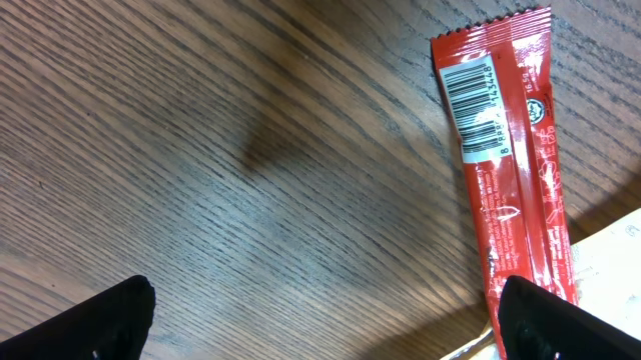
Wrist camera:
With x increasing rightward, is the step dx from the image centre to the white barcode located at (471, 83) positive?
yes
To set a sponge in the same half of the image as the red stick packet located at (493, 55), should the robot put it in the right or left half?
right
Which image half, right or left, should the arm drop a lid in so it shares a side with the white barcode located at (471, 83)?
right
